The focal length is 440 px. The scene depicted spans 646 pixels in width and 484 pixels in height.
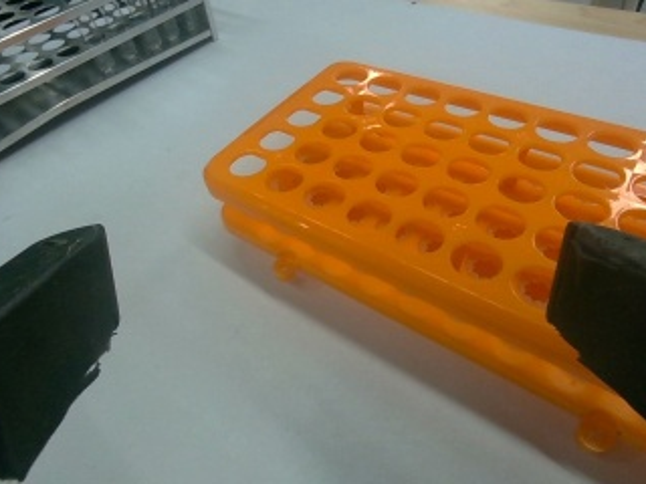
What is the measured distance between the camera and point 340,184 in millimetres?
192

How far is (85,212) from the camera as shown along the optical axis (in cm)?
26.9

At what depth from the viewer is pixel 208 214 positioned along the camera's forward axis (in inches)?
10.19

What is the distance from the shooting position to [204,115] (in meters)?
0.33

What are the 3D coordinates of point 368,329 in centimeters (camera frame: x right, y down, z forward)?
(2.0, 4.0, 20.1)

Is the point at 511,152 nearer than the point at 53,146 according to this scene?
Yes

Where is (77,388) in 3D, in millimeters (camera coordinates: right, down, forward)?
(-42, 25, 73)

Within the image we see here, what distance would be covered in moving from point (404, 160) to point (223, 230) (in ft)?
0.36

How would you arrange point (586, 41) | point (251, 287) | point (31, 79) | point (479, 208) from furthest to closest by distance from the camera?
point (586, 41)
point (31, 79)
point (251, 287)
point (479, 208)

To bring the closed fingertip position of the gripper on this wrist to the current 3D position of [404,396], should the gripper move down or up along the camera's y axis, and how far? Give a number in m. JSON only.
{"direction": "down", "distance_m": 0.056}

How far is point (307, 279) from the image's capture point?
222mm

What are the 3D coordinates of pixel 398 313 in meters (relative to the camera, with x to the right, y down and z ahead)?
(0.031, 0.030, 0.184)

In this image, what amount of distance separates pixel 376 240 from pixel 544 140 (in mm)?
96

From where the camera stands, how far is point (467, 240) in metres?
0.17

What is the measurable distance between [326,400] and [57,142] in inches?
11.36

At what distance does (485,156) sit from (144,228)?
7.47 inches

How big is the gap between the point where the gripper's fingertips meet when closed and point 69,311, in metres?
0.06

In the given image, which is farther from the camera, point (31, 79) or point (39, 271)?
point (31, 79)

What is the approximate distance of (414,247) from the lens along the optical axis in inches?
6.63

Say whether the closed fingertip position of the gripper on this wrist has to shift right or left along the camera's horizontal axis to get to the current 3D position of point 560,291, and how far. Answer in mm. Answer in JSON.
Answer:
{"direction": "right", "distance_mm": 41}

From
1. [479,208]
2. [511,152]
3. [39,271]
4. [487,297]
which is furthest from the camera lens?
[511,152]

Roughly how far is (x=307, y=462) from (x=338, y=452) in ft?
0.04

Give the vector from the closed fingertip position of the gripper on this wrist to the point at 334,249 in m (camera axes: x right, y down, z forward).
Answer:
(0.001, -0.004, 0.065)

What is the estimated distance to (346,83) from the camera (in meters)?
0.26

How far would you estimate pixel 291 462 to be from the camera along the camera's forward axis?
166 millimetres

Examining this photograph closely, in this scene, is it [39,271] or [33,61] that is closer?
[39,271]

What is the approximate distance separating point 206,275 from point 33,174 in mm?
175
